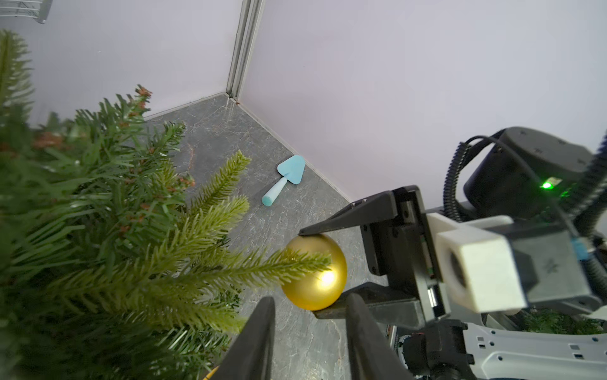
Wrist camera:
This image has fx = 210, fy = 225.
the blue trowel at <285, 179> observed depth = 22 in
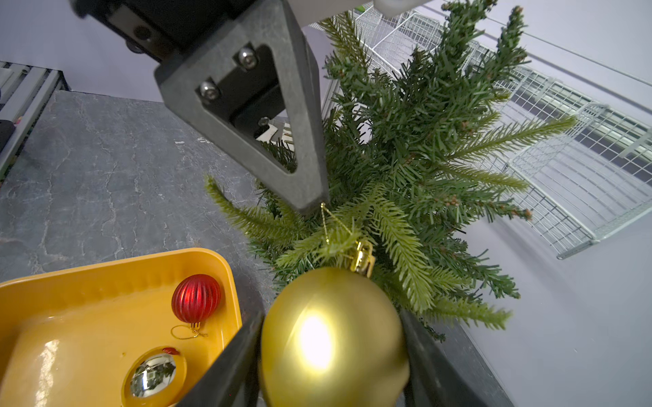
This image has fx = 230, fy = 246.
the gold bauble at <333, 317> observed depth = 3 in
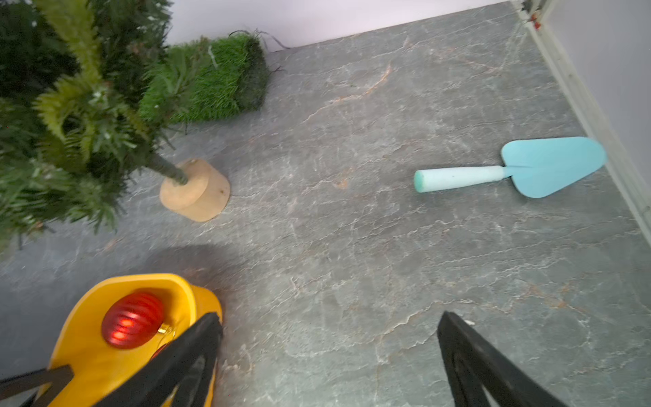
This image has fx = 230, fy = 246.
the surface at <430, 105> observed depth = 13 in
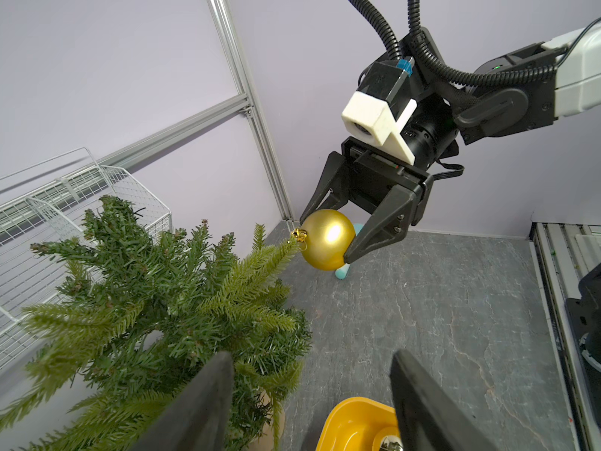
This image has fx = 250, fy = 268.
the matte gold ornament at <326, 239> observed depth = 9 in
